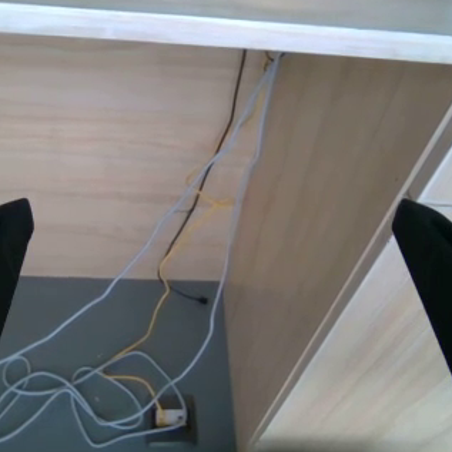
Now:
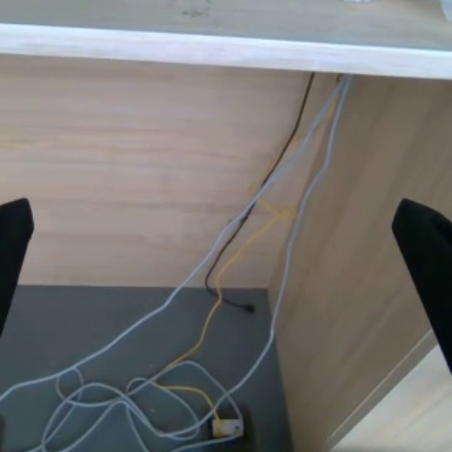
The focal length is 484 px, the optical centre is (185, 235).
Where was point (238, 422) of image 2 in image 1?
[182, 412]
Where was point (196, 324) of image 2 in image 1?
[147, 315]
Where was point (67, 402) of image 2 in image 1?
[12, 390]
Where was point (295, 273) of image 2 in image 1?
[241, 264]
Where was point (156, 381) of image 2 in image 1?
[102, 371]
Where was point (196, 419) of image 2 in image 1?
[139, 409]
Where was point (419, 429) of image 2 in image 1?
[342, 418]
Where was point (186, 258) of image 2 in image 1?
[137, 249]
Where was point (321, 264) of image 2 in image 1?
[258, 254]
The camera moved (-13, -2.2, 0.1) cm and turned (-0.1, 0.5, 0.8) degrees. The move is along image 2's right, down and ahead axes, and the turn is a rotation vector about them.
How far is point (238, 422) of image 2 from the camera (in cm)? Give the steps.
Match in image 1: (182, 412)
Lens distortion: small
Corrected for the turn = (182, 412) rotated by (0.1, -0.5, -0.8) degrees = (180, 411)
Shift in x = 180 - 238 = -58 px
Pixels from centre = 180 - 185 = -5 px
Depth = (focal length · move right - pixels from centre · move ahead) / shift = (484 · (-13) - (-5) · 0.1) / (-58) = (-6292 - (-0.5)) / (-58) = -6291.5 / (-58) = 108.5 cm
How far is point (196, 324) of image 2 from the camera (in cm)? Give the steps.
Match in image 1: (147, 315)
Lens distortion: small
Corrected for the turn = (147, 315) rotated by (0.1, -0.5, -0.8) degrees = (144, 315)
Shift in x = 144 - 196 = -52 px
Pixels from centre = 144 - 185 = -41 px
Depth = (focal length · move right - pixels from centre · move ahead) / shift = (484 · (-13) - (-41) · 0.1) / (-52) = (-6292 - (-4.1)) / (-52) = -6287.9 / (-52) = 120.9 cm
